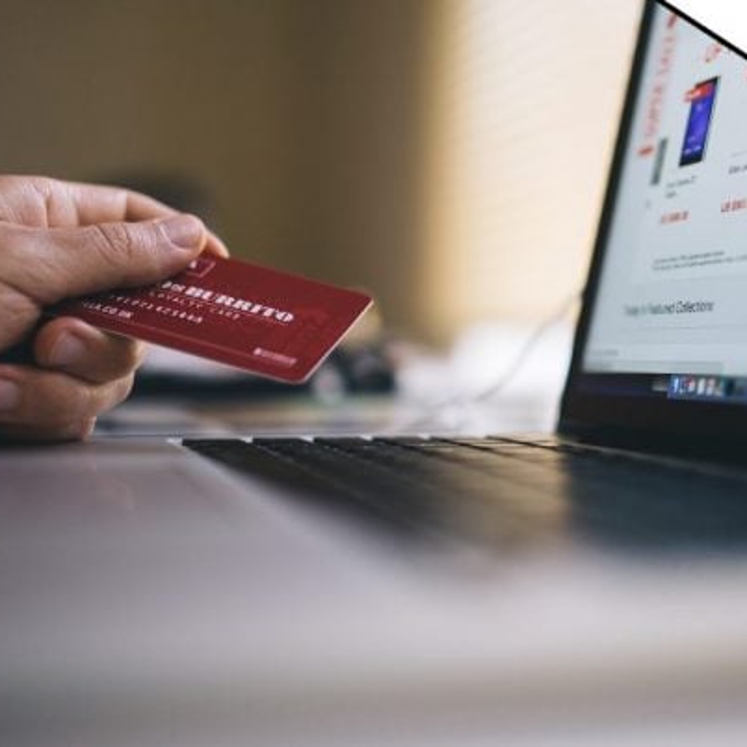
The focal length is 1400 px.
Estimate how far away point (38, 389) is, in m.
0.369
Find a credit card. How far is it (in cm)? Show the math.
Position in the image: (235, 316)
Endpoints: (60, 305), (353, 324)
Size in pixels = √((353 - 60)² + (324 - 305)²) = 294 px
Real size ≈ 7.8 cm
Depth = focal length · real size / size in pixels = 1400 · 7.8 / 294 = 37.1 cm
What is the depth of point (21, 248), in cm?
35.5
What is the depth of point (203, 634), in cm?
18.6
